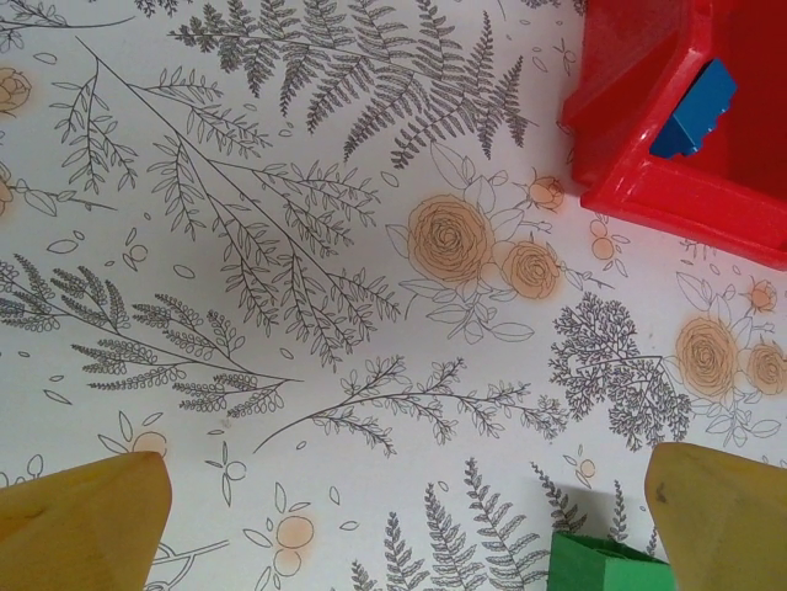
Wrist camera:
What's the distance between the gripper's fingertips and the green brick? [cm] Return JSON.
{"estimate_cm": 12.5}

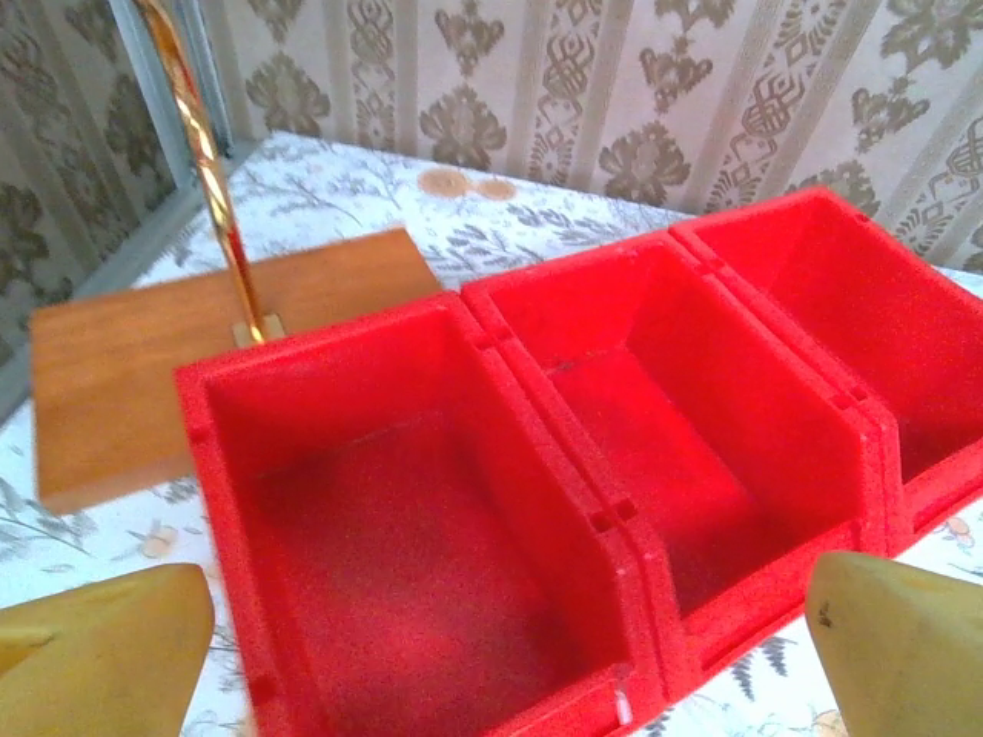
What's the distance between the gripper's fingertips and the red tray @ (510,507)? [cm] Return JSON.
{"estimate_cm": 17.6}

